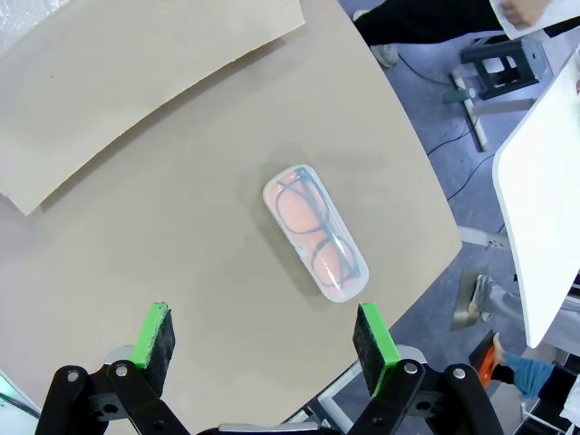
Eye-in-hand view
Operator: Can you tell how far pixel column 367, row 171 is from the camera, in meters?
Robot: around 0.381 meters
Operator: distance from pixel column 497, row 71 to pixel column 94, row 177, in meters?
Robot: around 2.283 meters
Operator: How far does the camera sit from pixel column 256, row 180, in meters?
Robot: around 0.333 meters
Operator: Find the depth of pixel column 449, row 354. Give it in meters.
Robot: around 1.719 meters
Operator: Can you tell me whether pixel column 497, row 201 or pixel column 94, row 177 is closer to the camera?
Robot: pixel column 94, row 177
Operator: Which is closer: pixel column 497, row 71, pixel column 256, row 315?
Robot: pixel column 256, row 315
